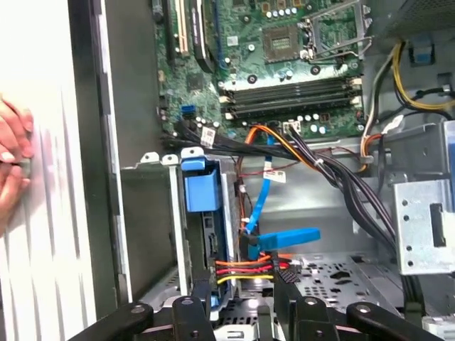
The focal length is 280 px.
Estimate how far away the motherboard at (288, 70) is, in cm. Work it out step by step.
Physical span ≈ 24.8 cm
Opposite edges: (158, 70), (362, 70)
Span in the image = 362 - 158 = 204 px
Distance = focal length × physical span / span in the image = 280 × 24.8 / 204 = 34.0 cm
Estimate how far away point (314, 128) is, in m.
0.326
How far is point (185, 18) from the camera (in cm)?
34.5
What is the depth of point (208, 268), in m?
0.210
